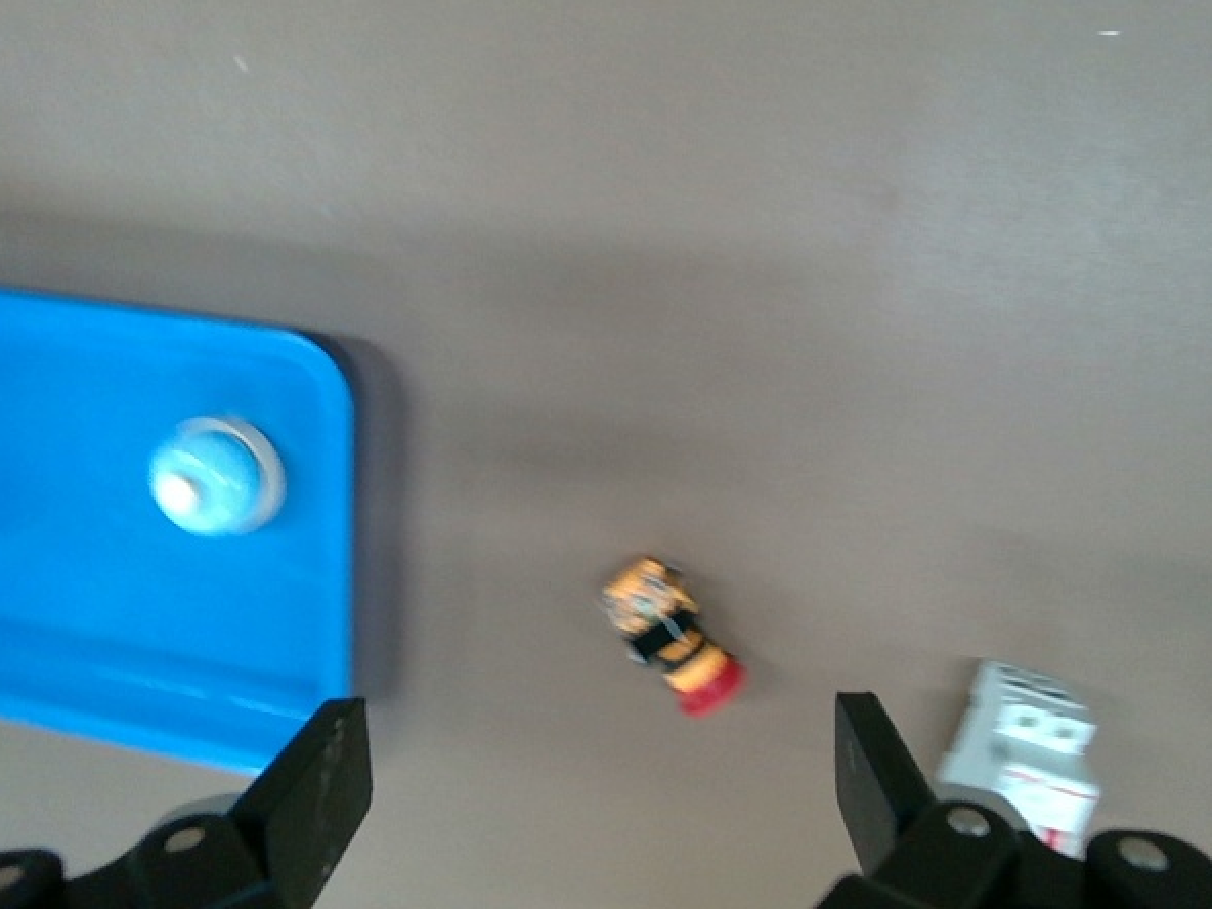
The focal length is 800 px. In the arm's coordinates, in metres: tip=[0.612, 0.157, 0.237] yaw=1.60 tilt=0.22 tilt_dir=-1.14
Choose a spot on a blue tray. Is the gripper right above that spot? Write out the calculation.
Blue tray: at (146, 633)
Spot straight below the gripper: (725, 444)
Gap right in the picture: about -0.357 m
Gap up in the picture: about -0.132 m
Picture right, in the arm's axes = (cos(yaw), sin(yaw)) = (cos(1.60), sin(1.60)) = (-0.029, 1.000)
Picture up, in the arm's axes = (-sin(yaw), cos(yaw)) = (-1.000, -0.029)
Move = gap right * picture right + gap up * picture up = -0.357 * (-0.029, 1.000) + (-0.132) * (-1.000, -0.029) = (0.142, -0.353) m
Target = tip + move = (0.612, 0.157) + (0.142, -0.353) = (0.754, -0.196) m
Distance to move = sqrt(0.142^2 + (-0.353)^2) = 0.380 m
Lined up (within 0.02 m)? 0.380 >= 0.02, so no
